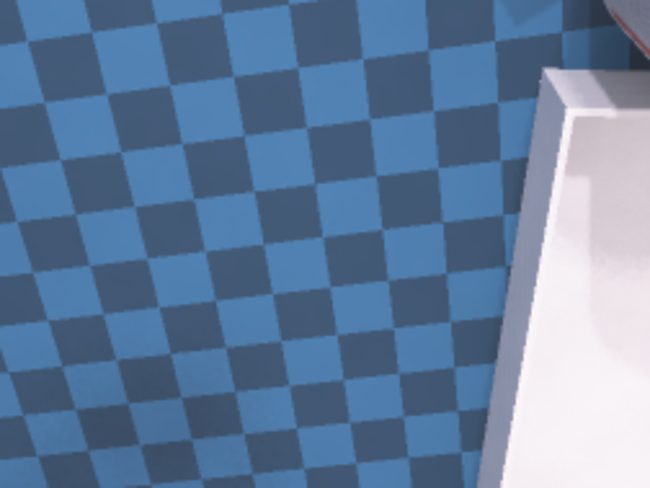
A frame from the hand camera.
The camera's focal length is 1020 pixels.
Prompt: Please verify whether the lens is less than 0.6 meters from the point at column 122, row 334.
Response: yes

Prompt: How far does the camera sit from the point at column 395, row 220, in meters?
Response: 0.363 meters

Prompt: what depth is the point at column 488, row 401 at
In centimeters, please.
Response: 40.5 centimeters

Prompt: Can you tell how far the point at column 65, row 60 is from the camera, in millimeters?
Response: 330 millimeters

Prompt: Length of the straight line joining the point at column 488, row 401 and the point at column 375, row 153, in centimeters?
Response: 11.8 centimeters

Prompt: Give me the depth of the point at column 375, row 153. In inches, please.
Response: 13.8 inches

